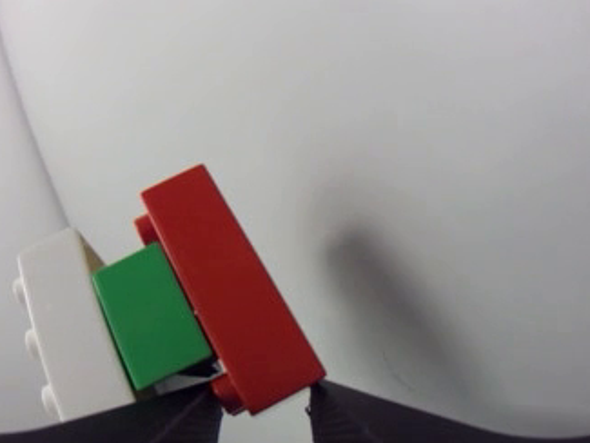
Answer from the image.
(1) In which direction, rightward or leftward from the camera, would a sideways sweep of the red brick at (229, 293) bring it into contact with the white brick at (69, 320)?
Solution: Leftward
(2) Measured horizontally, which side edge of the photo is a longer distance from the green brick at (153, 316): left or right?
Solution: Right
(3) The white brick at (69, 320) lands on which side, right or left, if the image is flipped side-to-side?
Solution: Right
